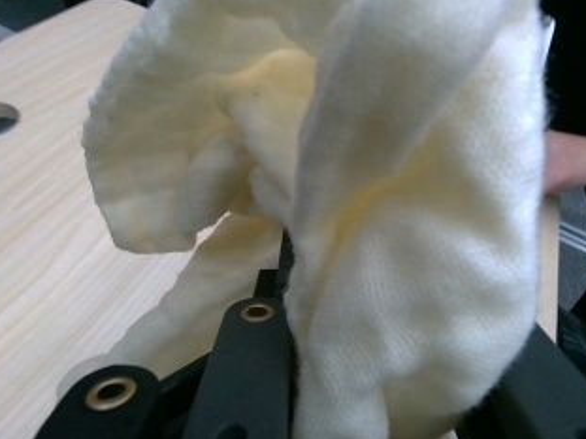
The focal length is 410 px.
Judge whether the cloth at (370, 185) lies more than 10 centimeters away from the camera.
A) No B) Yes
A) No
Guess how far the point at (181, 398) is from the lens.
A) 7.3 centimeters B) 14.4 centimeters C) 28.8 centimeters D) 3.6 centimeters
A) 7.3 centimeters
What is the depth value of the point at (42, 336)?
A) 38.2 centimeters B) 26.6 centimeters
B) 26.6 centimeters
